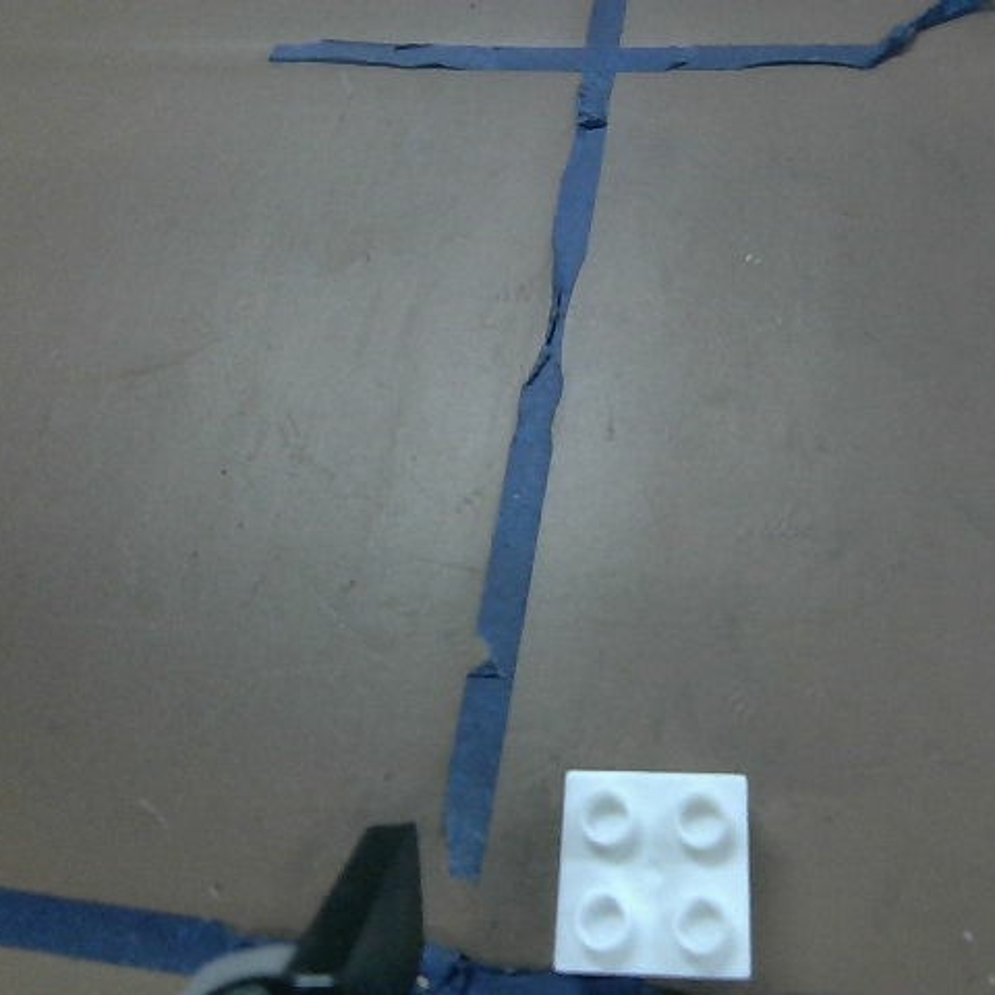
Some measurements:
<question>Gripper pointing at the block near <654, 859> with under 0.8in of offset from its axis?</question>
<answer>Yes.</answer>
